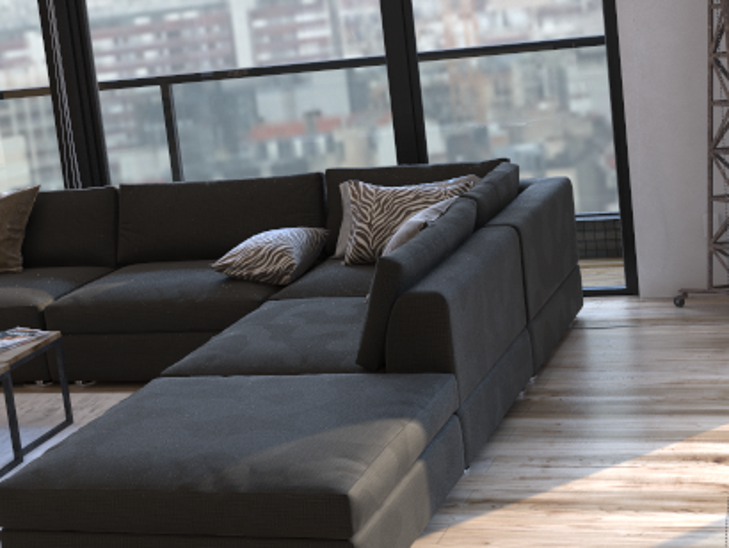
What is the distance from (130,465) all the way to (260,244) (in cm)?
221

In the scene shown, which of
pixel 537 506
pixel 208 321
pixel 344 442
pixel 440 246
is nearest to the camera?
pixel 344 442

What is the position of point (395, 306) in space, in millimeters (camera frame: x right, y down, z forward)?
(90, 97, 4701)

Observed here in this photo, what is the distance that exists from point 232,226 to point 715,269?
2.01m

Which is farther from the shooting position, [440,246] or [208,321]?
[208,321]

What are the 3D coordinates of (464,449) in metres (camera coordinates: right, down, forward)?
(0.30, 0.52, 4.75)

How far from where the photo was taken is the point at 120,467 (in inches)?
159

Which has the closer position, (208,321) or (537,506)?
(537,506)

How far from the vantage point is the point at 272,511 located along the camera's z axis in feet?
12.5

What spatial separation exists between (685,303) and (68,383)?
2.54 m

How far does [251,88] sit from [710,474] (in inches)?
128

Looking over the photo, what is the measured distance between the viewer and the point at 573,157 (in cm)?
676

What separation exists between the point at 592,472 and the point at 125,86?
348 centimetres

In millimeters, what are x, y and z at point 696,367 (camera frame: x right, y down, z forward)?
(1166, 328, 5661)

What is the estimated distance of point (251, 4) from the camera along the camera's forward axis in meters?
7.04

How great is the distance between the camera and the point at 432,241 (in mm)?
4978

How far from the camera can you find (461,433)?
470 cm

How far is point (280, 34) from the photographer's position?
277 inches

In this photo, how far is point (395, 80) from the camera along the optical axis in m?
6.88

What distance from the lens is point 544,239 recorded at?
5899 mm

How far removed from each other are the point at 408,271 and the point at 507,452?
690mm

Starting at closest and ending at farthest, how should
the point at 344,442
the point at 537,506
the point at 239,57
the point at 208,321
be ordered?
1. the point at 344,442
2. the point at 537,506
3. the point at 208,321
4. the point at 239,57

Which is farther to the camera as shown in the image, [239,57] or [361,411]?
[239,57]
